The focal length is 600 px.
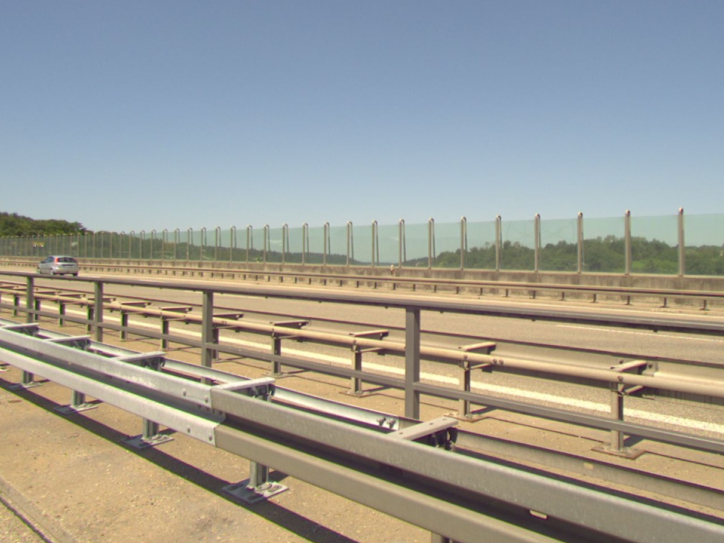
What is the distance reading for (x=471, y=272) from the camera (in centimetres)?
2797

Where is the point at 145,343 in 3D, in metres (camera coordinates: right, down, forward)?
(-3.40, 1.09, 9.72)

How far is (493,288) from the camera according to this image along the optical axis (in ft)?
84.6

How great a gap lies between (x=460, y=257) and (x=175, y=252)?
2767cm

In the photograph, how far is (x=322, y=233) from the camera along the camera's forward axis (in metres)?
35.8

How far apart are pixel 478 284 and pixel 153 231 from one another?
33.8 meters

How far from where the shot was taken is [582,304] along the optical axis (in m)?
22.3

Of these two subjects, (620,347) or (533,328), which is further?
(533,328)

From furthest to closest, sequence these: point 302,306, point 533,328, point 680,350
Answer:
point 302,306 > point 533,328 > point 680,350

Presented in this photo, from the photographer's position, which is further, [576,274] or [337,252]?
[337,252]

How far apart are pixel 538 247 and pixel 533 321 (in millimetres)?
10458

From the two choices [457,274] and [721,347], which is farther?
[457,274]

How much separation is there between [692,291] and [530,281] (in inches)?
263

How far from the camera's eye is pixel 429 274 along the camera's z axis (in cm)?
2977

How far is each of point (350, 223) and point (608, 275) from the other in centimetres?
1517

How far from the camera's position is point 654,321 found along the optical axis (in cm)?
1636

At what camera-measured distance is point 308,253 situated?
3668 cm

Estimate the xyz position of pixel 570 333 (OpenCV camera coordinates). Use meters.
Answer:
(4.60, 1.33, 12.94)

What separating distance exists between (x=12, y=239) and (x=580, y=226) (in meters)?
75.6

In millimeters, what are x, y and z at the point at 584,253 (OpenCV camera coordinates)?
(9203, -726, 24059)

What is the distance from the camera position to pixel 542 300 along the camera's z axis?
24.3 m

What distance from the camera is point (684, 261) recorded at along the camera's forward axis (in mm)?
21285

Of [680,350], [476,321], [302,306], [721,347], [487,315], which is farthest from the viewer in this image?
[302,306]
